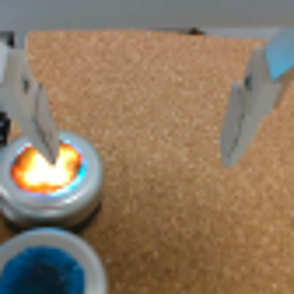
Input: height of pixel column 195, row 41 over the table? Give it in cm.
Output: 0.0
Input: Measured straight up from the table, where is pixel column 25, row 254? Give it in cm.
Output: 4.2
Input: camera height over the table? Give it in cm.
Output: 23.8
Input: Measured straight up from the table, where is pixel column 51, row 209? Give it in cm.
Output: 3.6
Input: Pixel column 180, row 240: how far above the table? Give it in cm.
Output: 0.0
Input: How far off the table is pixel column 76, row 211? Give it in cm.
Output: 3.1
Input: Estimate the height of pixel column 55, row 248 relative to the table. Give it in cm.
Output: 4.2
